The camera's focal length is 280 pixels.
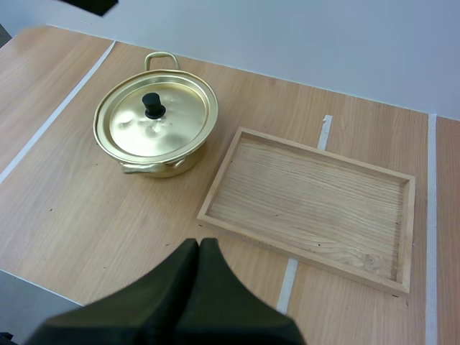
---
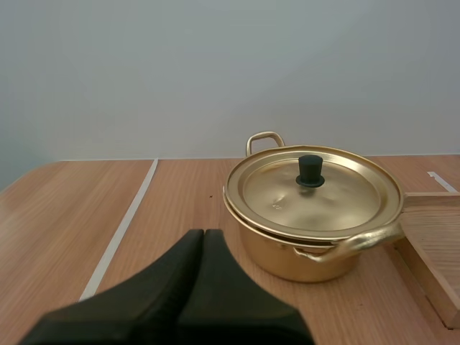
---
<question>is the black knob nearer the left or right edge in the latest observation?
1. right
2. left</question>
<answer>1</answer>
